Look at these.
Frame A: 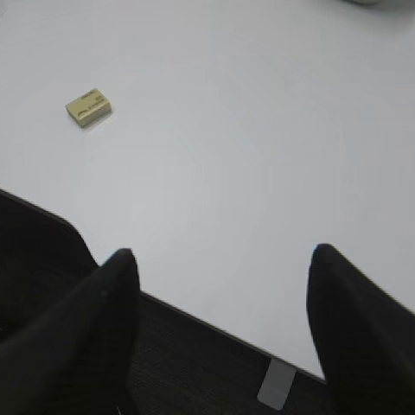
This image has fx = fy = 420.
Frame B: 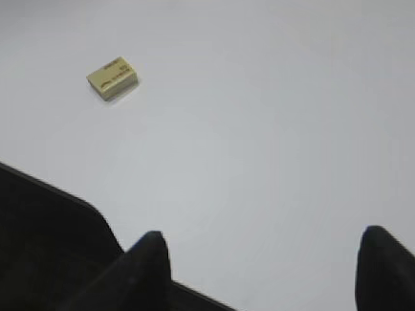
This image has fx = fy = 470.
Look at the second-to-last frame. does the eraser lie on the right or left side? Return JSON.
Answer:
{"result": "left"}
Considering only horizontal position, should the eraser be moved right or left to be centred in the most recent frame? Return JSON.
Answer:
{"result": "right"}
